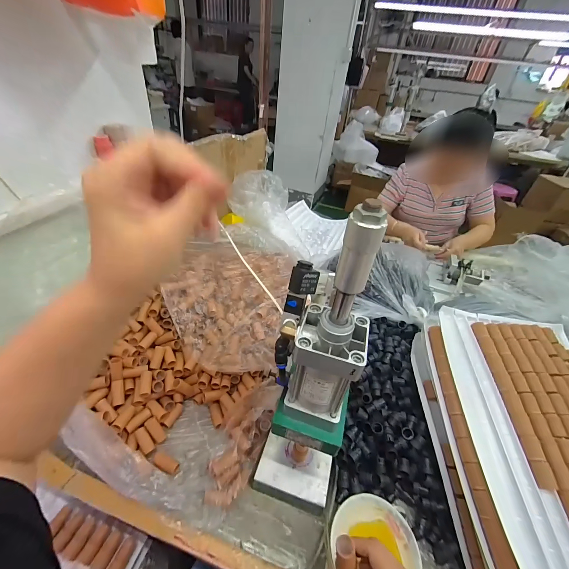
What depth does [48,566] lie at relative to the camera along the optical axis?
0.614 ft

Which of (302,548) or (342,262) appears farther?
(302,548)

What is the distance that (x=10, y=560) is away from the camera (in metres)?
0.170

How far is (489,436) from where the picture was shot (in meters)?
0.433

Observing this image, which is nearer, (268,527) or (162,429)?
(268,527)

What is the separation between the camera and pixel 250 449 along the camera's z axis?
0.511 meters

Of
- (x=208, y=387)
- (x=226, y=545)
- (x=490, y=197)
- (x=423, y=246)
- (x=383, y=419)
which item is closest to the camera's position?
(x=226, y=545)

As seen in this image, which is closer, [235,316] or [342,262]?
[342,262]

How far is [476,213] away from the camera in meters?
1.169

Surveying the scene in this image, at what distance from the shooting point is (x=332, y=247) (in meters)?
1.123

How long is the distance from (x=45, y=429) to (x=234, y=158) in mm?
1034

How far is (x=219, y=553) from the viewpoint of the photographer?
0.401m

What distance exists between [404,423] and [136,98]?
35.41 inches

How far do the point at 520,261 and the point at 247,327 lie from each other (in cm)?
112.4

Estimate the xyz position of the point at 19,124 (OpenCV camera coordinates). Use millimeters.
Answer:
(-433, -261, 444)

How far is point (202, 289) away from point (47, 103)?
0.440 meters

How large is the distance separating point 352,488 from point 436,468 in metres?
0.151

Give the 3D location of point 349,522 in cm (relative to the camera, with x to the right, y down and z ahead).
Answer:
(10.6, 38.7, 44.2)

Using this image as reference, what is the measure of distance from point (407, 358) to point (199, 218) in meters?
0.576

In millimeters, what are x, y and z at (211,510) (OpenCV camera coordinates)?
(-117, 359, 432)

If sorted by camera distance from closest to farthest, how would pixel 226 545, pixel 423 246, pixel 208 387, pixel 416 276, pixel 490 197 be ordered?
pixel 226 545, pixel 208 387, pixel 416 276, pixel 423 246, pixel 490 197

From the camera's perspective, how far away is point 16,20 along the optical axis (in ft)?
1.330

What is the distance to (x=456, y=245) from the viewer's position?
1066 millimetres
